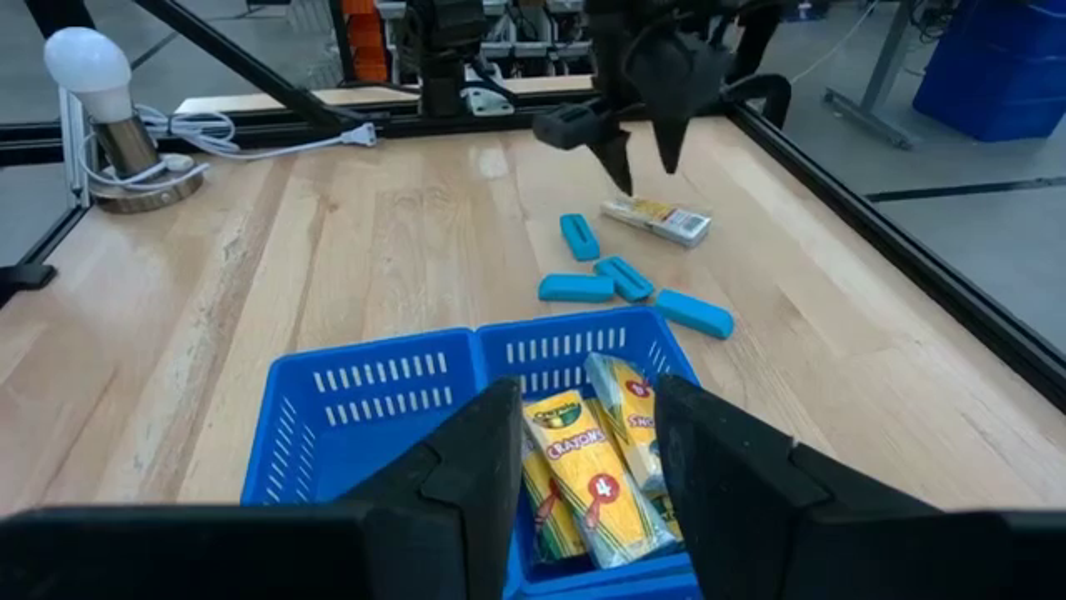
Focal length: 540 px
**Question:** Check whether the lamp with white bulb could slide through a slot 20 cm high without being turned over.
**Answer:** Yes

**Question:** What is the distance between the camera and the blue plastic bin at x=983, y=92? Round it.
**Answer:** The blue plastic bin at x=983, y=92 sits about 264 cm away.

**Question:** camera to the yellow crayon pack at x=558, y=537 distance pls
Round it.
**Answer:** It's 26 cm away.

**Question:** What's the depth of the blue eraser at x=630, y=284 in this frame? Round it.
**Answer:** The blue eraser at x=630, y=284 sits about 42 cm away.

